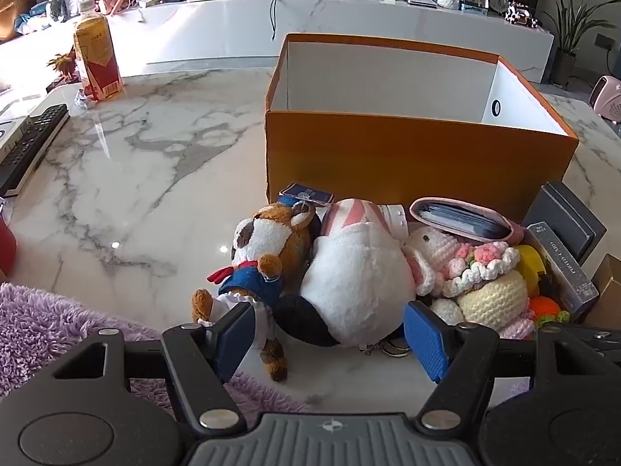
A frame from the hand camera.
Question: the pink card holder how wide
Answer: Around 26 mm

Question: From where this photo was taken, how far away is the pink card holder?
Answer: Around 265 mm

